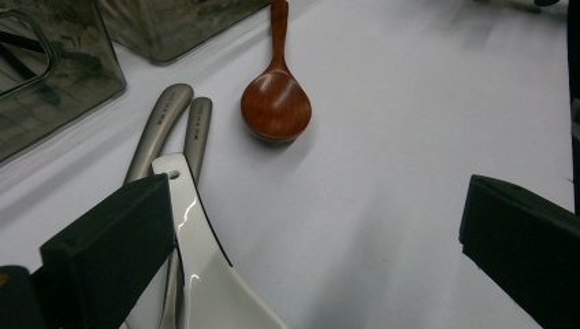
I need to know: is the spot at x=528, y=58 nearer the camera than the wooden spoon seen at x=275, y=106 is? no
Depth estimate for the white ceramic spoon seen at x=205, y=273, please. 11.2 cm
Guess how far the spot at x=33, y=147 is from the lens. 15.4 cm
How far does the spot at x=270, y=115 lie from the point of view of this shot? 16.8 cm
